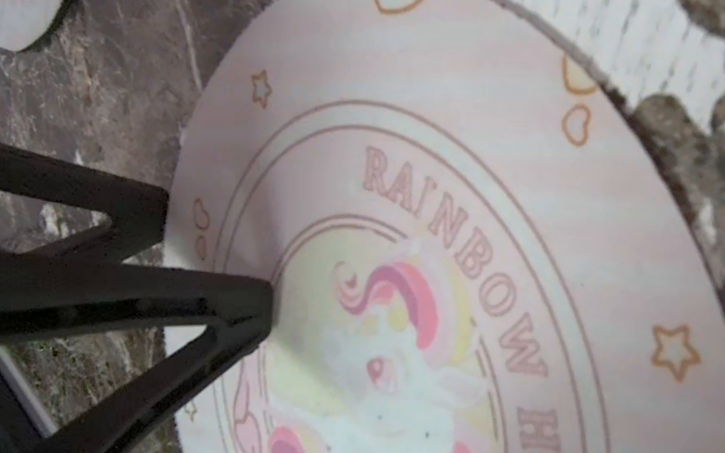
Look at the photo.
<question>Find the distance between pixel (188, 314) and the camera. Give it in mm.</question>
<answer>153 mm from the camera.</answer>
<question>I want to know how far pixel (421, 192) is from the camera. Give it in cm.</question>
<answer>13.0 cm, roughly.</answer>
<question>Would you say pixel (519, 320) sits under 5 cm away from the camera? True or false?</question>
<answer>False</answer>
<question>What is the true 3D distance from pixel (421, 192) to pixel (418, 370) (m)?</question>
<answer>Somewhere around 0.036 m.</answer>
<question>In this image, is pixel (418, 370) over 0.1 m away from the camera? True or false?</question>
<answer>True</answer>
